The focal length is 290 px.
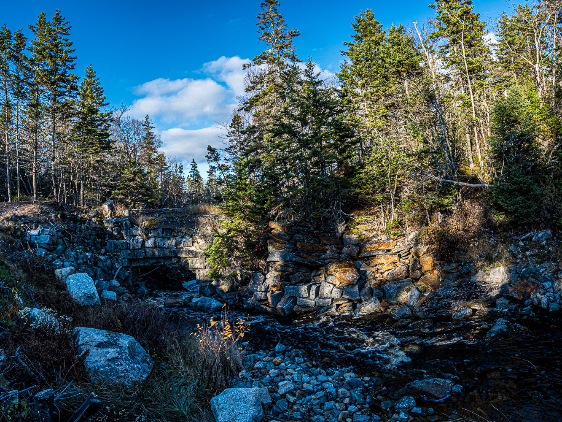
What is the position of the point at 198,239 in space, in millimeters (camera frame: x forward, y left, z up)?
(17589, 5153, -1792)

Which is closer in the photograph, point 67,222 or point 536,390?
point 536,390

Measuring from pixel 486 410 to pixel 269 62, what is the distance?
74.6ft

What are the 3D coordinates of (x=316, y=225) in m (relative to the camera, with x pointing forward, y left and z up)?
(16.25, -1.99, -0.85)

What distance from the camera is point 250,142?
2322cm

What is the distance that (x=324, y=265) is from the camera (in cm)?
1350

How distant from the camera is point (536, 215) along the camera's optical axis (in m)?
11.0

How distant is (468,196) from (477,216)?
88.9 inches

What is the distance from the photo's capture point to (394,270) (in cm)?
1207

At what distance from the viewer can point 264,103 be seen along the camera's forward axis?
2208cm

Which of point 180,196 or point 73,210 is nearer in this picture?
point 73,210

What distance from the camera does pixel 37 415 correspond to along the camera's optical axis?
3542 millimetres

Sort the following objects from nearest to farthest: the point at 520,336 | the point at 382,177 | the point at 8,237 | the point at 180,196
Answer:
the point at 520,336 < the point at 8,237 < the point at 382,177 < the point at 180,196

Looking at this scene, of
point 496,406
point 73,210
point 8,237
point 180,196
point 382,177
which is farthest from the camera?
point 180,196

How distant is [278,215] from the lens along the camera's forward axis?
52.4 ft

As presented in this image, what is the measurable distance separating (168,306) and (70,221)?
7.79m

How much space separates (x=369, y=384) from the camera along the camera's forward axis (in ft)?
19.4

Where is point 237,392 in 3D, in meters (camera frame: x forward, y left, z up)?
(4.66, 0.72, -2.98)

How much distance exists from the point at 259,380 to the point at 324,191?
12.1 meters

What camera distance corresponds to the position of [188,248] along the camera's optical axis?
17494 mm

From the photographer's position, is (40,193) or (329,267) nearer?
(329,267)

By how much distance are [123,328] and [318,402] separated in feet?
15.0

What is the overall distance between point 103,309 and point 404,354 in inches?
297
